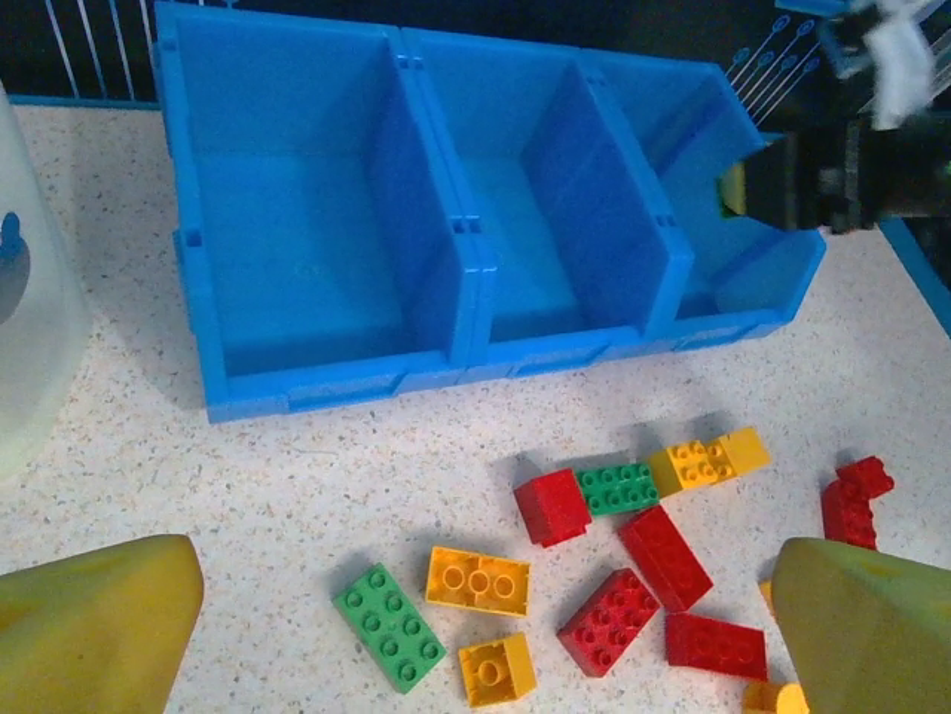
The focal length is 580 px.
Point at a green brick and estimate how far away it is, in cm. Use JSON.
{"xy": [390, 626], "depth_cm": 31.9}
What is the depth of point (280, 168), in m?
0.449
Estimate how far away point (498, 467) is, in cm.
40.4
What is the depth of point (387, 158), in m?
0.422
